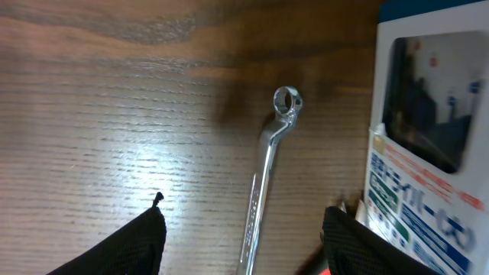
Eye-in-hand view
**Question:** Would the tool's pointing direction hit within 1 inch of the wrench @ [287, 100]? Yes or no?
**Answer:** No

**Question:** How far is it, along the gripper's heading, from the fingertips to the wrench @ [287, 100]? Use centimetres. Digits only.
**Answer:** 5.0

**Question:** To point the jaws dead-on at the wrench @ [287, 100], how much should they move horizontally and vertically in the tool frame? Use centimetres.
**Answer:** 2.3 to the right / 3.5 up

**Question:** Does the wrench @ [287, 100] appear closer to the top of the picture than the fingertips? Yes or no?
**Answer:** Yes

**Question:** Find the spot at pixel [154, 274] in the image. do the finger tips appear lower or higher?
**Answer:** Higher

